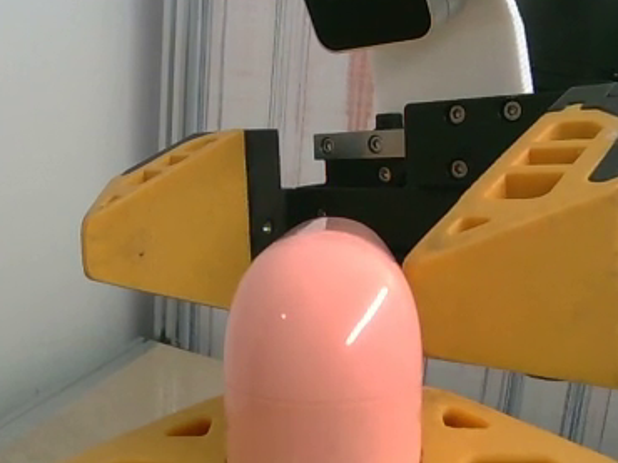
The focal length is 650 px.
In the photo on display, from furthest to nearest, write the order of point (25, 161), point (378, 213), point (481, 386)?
point (481, 386) → point (25, 161) → point (378, 213)

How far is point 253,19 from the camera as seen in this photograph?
82.0 cm

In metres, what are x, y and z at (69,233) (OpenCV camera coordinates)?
(-0.304, 0.001, 0.830)

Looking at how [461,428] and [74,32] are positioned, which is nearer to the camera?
[461,428]

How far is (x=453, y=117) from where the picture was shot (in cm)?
17.3

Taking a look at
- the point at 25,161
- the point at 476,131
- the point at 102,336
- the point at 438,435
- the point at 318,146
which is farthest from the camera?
the point at 102,336

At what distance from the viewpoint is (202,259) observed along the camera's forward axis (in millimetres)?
193

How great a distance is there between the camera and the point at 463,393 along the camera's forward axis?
2.681 feet

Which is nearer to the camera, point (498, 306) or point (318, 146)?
point (498, 306)

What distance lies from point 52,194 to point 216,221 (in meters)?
0.662

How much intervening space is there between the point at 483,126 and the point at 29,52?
0.669 meters

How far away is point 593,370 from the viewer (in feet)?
0.331

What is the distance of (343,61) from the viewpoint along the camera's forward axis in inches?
31.02

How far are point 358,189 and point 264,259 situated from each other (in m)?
0.136

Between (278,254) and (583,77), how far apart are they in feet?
0.638

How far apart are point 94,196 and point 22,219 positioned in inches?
4.62

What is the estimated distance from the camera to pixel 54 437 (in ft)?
2.250

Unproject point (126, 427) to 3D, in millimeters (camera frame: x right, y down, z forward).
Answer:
(-196, 208, 714)

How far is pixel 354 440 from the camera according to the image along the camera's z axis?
6.1cm

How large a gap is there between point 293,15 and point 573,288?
757 mm

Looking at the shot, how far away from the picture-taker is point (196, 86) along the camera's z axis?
2.844ft

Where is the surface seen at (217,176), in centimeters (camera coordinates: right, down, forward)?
(-2.7, -1.7, 19.6)

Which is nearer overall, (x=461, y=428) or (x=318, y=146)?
(x=461, y=428)
